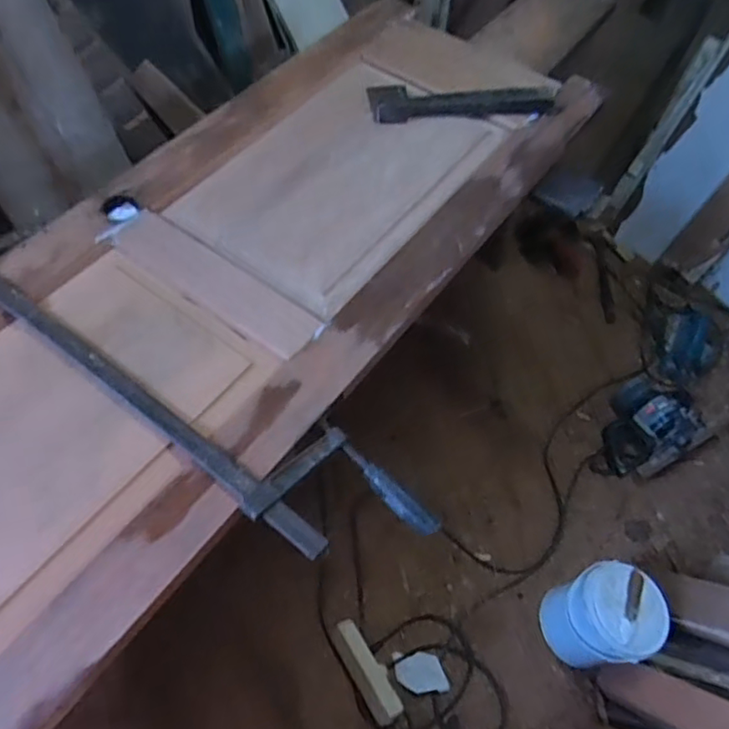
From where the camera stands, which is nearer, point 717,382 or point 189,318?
point 189,318

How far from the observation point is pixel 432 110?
1.158 metres

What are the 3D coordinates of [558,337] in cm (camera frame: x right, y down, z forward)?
(55.6, -7.8, 176.9)

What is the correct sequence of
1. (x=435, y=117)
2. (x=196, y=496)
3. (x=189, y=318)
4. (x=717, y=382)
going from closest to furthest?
(x=196, y=496)
(x=189, y=318)
(x=435, y=117)
(x=717, y=382)

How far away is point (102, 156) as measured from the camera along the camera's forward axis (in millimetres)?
1311

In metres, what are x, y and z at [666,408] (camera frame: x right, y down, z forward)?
(0.792, 0.115, 1.613)

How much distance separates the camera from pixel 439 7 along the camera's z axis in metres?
2.218

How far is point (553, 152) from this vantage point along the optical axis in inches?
43.88

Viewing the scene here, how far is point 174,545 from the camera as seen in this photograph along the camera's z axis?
0.699 m

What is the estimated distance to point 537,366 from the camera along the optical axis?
1774 millimetres

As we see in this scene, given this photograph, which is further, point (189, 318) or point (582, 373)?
point (582, 373)

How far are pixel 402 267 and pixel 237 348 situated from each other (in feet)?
0.911

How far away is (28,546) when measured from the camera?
2.288 ft

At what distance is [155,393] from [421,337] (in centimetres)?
105.8

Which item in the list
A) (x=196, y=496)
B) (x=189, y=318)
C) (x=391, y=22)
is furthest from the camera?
(x=391, y=22)

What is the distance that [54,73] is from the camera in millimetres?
1196

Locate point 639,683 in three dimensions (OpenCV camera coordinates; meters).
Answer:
(0.546, 0.634, 1.224)

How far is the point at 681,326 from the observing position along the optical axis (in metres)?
1.807

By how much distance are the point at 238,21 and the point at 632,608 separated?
165.1 centimetres

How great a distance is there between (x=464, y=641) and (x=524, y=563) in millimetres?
241

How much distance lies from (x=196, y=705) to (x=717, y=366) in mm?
1600

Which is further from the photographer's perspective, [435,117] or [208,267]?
[435,117]

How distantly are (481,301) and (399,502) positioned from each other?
1.219 metres
